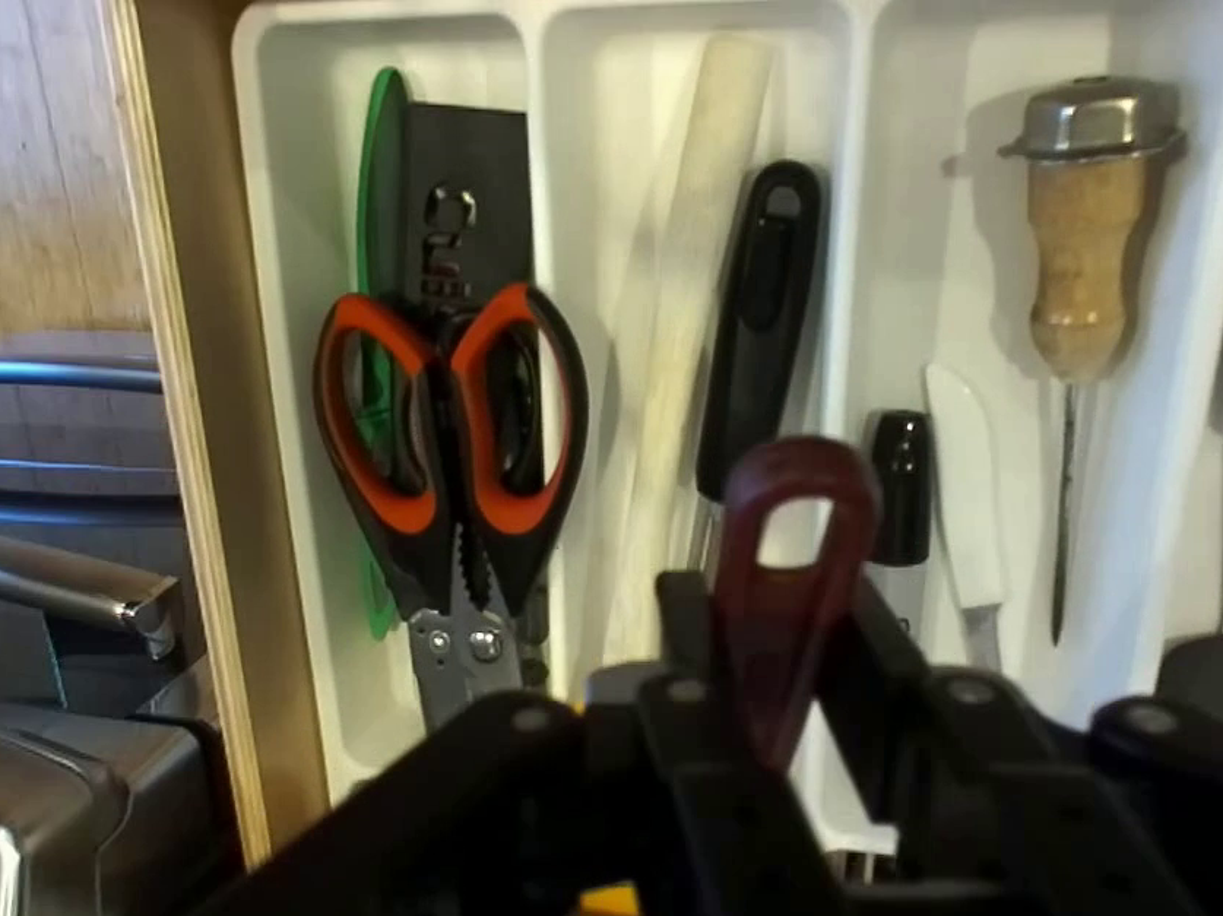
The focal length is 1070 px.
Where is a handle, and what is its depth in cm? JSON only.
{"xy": [767, 624], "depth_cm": 15.4}
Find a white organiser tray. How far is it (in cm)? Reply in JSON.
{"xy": [856, 291], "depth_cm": 31.3}
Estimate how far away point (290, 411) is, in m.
0.392
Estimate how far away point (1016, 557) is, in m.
0.358
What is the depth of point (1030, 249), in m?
0.314
